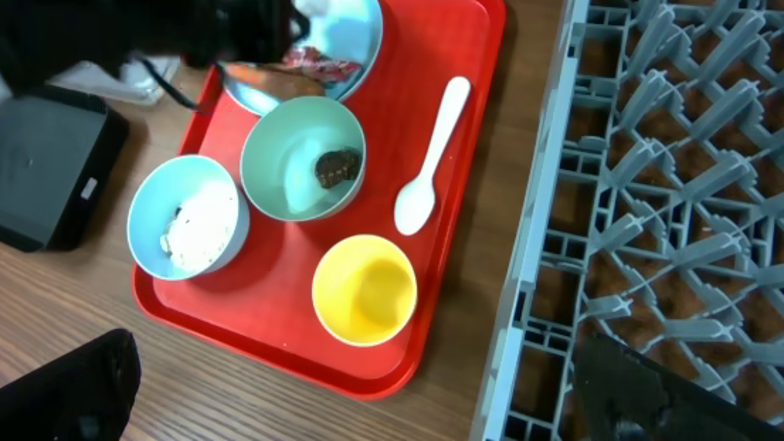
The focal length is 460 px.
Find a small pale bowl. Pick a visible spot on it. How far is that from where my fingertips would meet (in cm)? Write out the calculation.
Where the fingertips would meet: at (356, 353), depth ~ 9.5 cm
Small pale bowl: at (309, 128), depth ~ 44.7 cm
Forward = object depth - fingertip depth = 44.7 - 9.5 = 35.2 cm
Right of the fingertips ~ -4.6 cm
Down from the fingertips ~ -9.0 cm
Straight-line distance = sqrt(forward**2 + right**2 + down**2) = sqrt(35.2**2 + (-4.6)**2 + (-9.0)**2) = 36.6 cm
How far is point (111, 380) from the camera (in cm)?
8.4
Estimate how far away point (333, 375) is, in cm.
39.0
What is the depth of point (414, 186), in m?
0.417
